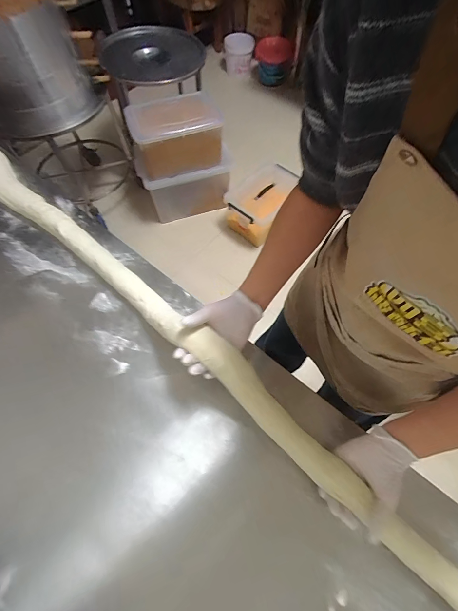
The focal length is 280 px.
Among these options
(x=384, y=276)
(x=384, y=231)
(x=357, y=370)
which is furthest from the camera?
(x=357, y=370)

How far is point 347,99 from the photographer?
0.202 m

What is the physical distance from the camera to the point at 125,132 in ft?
6.140

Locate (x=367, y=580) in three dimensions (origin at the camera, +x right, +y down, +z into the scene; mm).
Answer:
(200, 397, 410)

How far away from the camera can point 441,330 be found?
0.278m

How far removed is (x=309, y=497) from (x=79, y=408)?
424 millimetres

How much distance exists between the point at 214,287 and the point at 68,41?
1253mm

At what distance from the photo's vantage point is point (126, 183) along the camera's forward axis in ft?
5.659

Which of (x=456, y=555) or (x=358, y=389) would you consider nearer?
(x=456, y=555)

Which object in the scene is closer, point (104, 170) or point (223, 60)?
point (104, 170)

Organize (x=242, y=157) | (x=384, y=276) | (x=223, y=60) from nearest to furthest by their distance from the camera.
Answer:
(x=384, y=276) → (x=242, y=157) → (x=223, y=60)

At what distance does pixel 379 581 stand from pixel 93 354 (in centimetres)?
59.1

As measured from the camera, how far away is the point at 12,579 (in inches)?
16.33

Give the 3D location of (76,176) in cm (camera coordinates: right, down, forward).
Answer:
(-90.7, -76.8, 168.6)

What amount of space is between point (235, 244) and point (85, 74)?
1.073 meters

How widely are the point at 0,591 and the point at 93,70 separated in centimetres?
182.3

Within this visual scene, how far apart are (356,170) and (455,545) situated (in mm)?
566

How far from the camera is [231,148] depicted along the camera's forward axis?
5.107 feet

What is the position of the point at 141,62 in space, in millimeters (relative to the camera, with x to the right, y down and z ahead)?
(-475, -1315, 1533)

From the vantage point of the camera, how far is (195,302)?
61.7 centimetres

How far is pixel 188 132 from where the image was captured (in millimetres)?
1300

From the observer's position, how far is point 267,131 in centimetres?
170.7

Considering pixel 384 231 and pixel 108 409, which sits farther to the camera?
pixel 108 409
